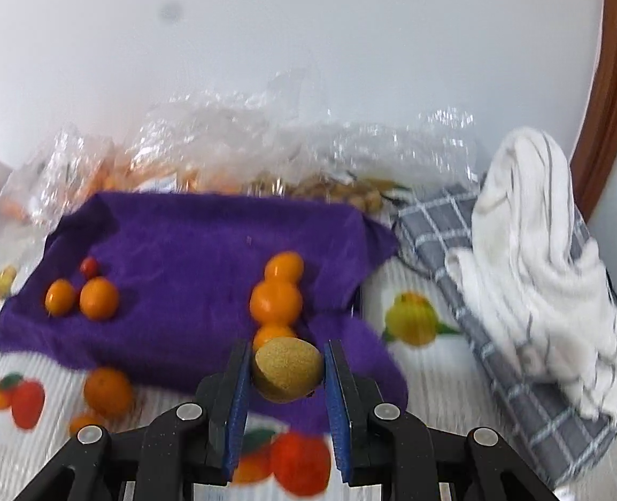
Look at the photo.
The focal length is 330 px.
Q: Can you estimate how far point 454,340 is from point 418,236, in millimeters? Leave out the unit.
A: 109
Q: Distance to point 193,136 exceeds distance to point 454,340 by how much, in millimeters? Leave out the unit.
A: 106
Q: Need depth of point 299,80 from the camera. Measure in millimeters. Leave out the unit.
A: 323
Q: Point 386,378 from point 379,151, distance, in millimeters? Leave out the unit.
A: 220
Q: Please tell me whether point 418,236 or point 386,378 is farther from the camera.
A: point 418,236
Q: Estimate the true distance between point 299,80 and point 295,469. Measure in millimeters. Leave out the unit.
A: 359
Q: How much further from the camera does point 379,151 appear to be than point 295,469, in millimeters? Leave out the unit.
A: 134
